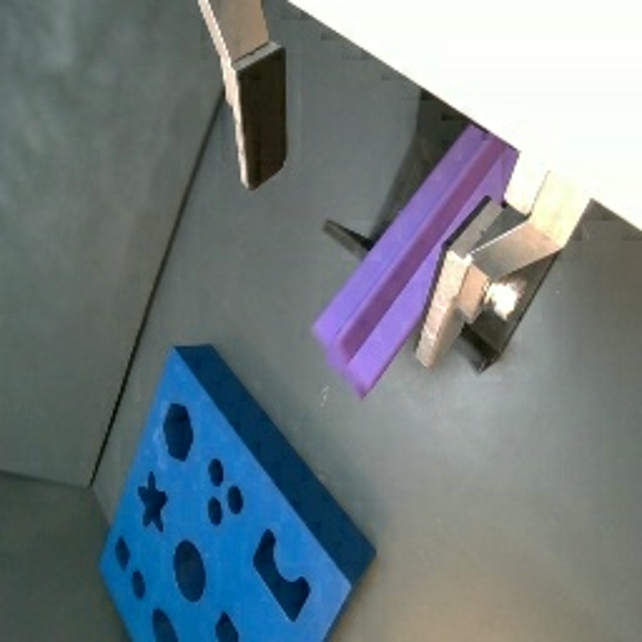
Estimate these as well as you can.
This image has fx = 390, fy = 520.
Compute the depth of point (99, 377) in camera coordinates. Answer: Around 0.483 meters.
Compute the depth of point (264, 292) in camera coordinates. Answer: Around 0.383 meters.
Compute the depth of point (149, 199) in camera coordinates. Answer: Around 0.425 meters.
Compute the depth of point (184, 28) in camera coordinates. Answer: Around 0.377 meters.
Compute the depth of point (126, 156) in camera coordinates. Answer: Around 0.406 meters.
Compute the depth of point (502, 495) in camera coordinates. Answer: Around 0.273 meters.
